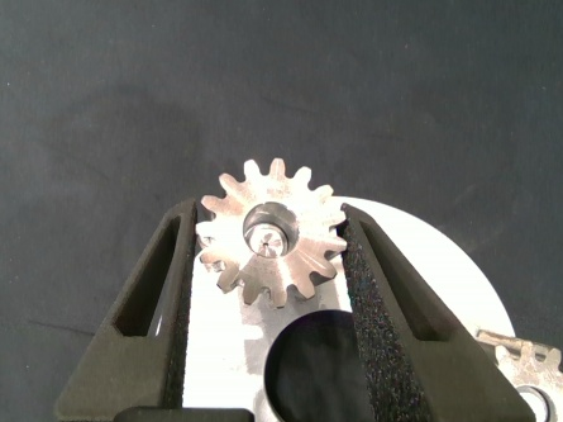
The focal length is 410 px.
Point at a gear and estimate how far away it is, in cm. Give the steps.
Location: (271, 242)
Edges: (199, 236), (332, 230)
Apparent span = √((332 - 199)² + (236 - 230)²) = 133 px
Real span ≈ 3.4 cm
Distance = focal length × real span / apparent span = 410 × 3.4 / 133 = 10.5 cm
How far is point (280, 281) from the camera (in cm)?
10.5
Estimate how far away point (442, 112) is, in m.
0.170
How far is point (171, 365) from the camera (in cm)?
7.3
